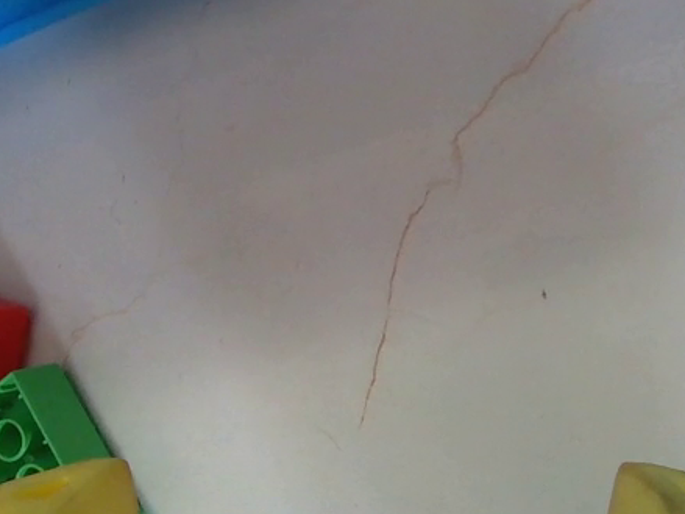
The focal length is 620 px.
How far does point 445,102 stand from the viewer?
0.174 m

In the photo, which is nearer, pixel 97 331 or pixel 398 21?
pixel 398 21

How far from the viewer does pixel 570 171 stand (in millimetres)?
163

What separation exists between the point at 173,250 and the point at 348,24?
3.49 inches

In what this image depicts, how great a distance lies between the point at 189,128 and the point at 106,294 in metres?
0.062

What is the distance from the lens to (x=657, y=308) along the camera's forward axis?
15.6cm

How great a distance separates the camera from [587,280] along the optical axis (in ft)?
0.529

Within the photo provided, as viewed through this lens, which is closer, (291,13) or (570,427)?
(570,427)

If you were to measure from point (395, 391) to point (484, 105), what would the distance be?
8.5 cm

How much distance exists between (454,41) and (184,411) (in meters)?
0.140

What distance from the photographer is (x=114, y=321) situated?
0.205 m

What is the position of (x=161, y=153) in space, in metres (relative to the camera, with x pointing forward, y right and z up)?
(0.201, -0.058, 0.033)

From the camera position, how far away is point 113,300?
0.675 feet

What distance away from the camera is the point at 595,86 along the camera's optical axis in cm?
16.2

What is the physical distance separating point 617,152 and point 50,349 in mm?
190

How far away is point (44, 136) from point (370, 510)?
0.541ft

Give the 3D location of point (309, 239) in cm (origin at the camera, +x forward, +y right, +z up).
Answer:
(18.5, -1.0, 0.5)

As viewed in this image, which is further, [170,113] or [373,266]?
[170,113]

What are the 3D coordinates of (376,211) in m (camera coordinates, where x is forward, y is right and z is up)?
(0.179, 0.010, 0.013)

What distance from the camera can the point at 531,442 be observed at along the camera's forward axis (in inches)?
6.48

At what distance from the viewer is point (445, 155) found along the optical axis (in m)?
0.174
